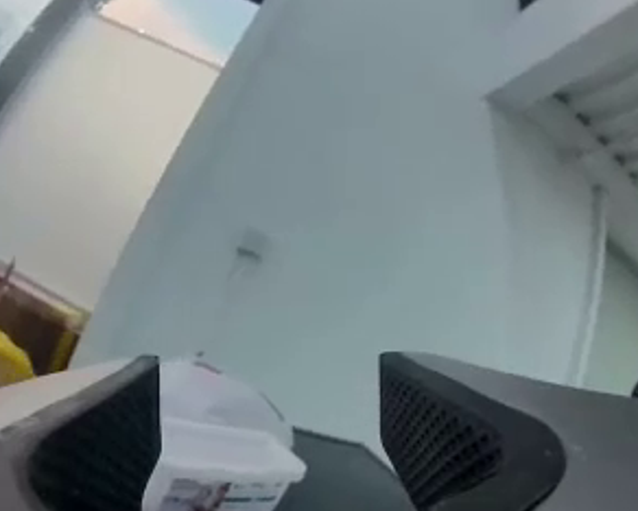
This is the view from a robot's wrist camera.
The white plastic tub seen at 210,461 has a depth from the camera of 27 centimetres.
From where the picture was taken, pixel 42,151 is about 108 centimetres away.
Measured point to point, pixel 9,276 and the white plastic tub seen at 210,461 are 112 centimetres apart.
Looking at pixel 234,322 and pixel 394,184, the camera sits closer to pixel 234,322.
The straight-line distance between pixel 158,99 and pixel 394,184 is 110 centimetres.
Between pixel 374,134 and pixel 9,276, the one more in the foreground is pixel 9,276.
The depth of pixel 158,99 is 126 centimetres.
